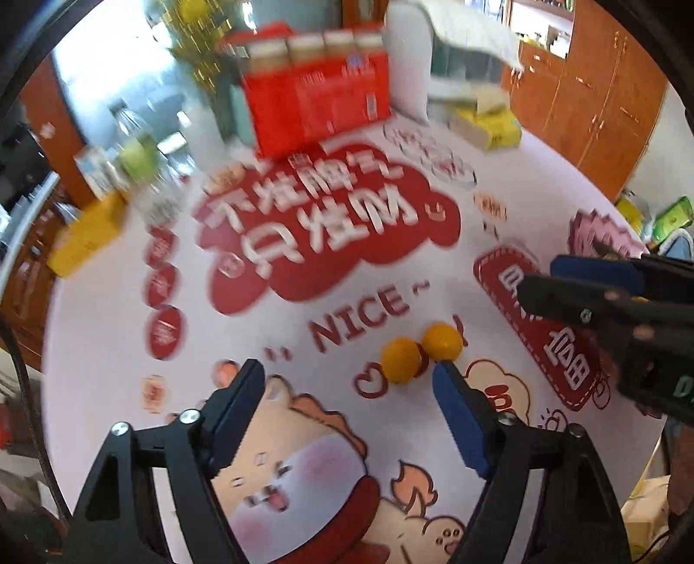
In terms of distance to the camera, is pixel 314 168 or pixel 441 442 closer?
pixel 441 442

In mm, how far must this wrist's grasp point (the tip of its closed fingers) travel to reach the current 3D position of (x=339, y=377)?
89

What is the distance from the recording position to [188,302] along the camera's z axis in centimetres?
25.4

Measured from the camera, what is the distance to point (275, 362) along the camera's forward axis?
0.220 m

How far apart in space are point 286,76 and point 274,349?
1.186 feet

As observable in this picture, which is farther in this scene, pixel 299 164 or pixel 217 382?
pixel 299 164

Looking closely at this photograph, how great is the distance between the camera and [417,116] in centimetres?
44.0

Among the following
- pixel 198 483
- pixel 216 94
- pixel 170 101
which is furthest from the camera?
pixel 216 94

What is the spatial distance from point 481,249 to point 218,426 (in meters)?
0.303

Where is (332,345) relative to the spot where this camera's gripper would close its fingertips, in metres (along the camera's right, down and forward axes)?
(-0.011, 0.009, 0.097)

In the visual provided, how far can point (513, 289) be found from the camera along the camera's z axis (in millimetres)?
251

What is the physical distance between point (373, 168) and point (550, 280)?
0.332 metres

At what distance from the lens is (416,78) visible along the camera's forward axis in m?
0.364

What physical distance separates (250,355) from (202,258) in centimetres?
14.3

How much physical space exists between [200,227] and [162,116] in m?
0.257

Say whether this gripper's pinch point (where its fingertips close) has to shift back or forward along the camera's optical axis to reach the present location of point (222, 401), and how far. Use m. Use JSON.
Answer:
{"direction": "back", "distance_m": 0.052}

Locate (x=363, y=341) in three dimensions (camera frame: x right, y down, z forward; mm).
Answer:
(15, 41, 229)

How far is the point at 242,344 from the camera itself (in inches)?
9.02

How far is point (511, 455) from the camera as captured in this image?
0.054 metres

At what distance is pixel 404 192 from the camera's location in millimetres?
331

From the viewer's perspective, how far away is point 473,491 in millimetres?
155

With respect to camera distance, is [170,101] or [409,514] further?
[170,101]

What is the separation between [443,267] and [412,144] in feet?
0.890

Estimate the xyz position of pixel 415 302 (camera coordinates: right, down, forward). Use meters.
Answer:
(0.066, 0.008, 0.247)

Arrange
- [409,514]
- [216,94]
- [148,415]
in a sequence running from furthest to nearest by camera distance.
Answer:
[216,94] > [148,415] > [409,514]

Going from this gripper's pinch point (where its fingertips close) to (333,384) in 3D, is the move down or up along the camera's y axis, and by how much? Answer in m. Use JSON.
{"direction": "down", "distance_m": 0.039}

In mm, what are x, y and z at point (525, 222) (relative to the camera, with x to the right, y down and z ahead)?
(253, -101, 304)
